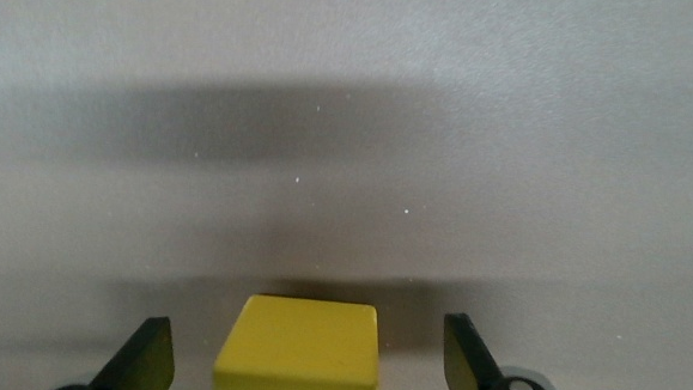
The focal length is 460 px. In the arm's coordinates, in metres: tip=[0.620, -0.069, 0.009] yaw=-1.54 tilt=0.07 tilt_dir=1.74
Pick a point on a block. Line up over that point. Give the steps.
Block: pixel (297, 361)
Going straight down, the gripper lands at: (308, 325)
Offset right in the image ≈ 0.000 m
Offset up in the image ≈ 0.001 m
Image right, in the arm's axes = (cos(yaw), sin(yaw)) = (cos(-1.54), sin(-1.54)) = (0.031, -1.000)
Image up, in the arm's axes = (-sin(yaw), cos(yaw)) = (1.000, 0.031)
Move = offset right × image right + offset up × image up = 0.000 × (0.031, -1.000) + 0.001 × (1.000, 0.031) = (0.001, 0.000) m
Goal = tip + move = (0.620, -0.069) + (0.001, 0.000) = (0.621, -0.069) m
Distance to move = √(0.001² + 0.000²) = 0.001 m
Lined up to begin with (within 0.02 m)? 0.001 < 0.02, so yes
